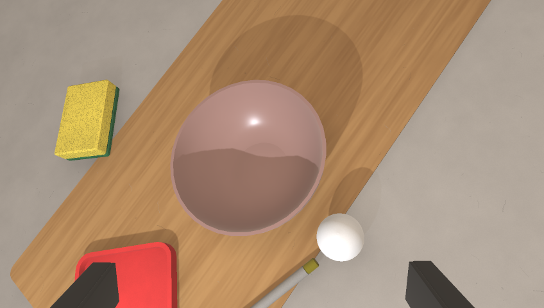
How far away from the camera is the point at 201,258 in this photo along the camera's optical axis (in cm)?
36.5

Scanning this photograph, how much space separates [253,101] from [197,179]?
0.10m

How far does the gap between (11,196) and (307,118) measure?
0.38m

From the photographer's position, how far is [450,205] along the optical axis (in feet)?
1.06

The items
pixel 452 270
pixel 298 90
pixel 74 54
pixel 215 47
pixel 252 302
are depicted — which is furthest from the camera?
pixel 74 54

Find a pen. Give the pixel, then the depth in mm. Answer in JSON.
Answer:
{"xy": [287, 284], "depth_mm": 326}

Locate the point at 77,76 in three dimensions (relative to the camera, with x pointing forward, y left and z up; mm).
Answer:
(498, 260, 103)

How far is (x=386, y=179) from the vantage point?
344 mm

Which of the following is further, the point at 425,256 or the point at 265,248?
the point at 265,248

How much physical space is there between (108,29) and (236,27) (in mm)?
193

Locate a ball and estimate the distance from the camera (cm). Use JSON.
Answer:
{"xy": [340, 237], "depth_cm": 29.8}

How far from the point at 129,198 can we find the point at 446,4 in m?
0.39

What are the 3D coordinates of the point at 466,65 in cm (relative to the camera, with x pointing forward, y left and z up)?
(35.8, -18.7, 8.5)

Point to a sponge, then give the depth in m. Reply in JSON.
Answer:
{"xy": [88, 120], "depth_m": 0.432}

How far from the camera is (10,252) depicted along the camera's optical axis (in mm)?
434

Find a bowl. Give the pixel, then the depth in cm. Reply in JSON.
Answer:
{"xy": [248, 158], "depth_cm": 38.2}

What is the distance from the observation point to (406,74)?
36.9 cm

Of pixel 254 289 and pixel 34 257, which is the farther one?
pixel 34 257

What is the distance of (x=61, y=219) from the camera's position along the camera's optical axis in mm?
427

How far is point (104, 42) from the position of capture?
0.51 m

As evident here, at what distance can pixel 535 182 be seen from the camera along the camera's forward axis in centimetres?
31.0
